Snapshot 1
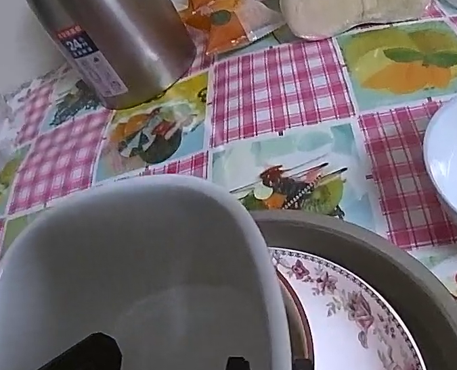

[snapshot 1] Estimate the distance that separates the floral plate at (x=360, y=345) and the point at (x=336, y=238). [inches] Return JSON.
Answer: {"answer_in": 2.1}
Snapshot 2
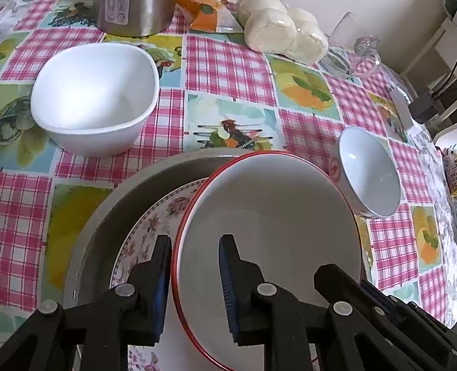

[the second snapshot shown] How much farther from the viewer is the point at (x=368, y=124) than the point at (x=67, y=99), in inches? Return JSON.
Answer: {"answer_in": 7.3}
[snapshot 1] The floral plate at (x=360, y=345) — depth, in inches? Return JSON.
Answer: {"answer_in": 7.1}
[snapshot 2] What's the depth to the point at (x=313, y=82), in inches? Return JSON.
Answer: {"answer_in": 14.9}
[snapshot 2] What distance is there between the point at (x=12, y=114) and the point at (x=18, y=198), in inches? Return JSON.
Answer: {"answer_in": 4.2}
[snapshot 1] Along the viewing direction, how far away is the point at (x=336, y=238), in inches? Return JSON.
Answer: {"answer_in": 7.7}
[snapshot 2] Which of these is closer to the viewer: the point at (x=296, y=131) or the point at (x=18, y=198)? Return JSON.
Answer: {"answer": "point at (x=18, y=198)"}
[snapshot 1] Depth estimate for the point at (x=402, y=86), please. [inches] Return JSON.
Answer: {"answer_in": 12.6}
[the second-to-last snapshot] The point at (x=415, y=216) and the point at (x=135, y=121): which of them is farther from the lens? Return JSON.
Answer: {"answer": "point at (x=135, y=121)"}
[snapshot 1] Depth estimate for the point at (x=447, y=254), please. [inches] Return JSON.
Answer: {"answer_in": 8.9}
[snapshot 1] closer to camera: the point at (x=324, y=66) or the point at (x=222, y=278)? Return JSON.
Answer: {"answer": "point at (x=222, y=278)"}
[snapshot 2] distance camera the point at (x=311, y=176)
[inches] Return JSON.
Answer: {"answer_in": 5.9}
